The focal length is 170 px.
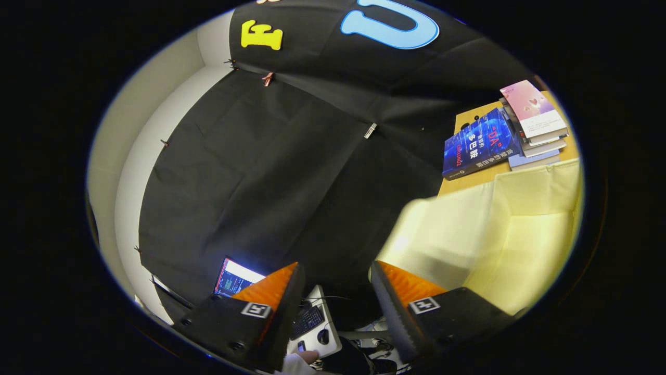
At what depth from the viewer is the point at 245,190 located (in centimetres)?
75.2

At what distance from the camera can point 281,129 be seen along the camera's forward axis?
82.2cm

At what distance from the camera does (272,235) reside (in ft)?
2.479

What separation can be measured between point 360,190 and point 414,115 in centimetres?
54.3

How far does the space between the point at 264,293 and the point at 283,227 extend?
72.9cm

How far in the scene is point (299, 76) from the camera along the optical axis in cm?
79.0

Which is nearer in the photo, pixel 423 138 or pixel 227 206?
pixel 227 206

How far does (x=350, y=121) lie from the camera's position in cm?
89.2

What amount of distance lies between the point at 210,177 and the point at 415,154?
1162 millimetres

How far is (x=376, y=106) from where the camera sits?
0.800m

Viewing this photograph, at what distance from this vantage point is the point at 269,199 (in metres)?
0.774

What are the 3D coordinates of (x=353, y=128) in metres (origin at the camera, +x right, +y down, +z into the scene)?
(0.085, -0.424, 0.889)

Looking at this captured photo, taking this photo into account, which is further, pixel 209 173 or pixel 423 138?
pixel 423 138

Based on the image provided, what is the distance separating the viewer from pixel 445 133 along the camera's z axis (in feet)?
2.403

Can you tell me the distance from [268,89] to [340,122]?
558 mm

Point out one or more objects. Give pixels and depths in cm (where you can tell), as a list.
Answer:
- mouse (323, 336)
- keyboard (307, 321): 61.6 cm
- wooden table (471, 182): 38.1 cm
- blue book (482, 143)
- lit laptop (234, 278): 58.0 cm
- pale yellow storage box (499, 229)

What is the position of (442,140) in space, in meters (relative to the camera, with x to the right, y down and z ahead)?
(0.583, -0.347, 0.784)

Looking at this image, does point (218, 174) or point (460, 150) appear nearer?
point (460, 150)
